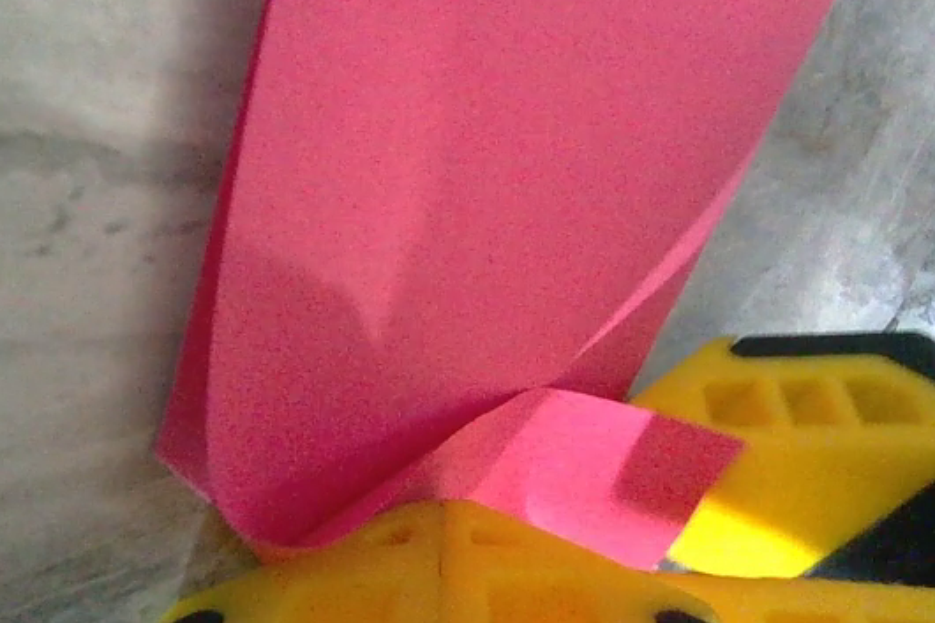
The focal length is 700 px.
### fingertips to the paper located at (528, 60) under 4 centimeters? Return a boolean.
false

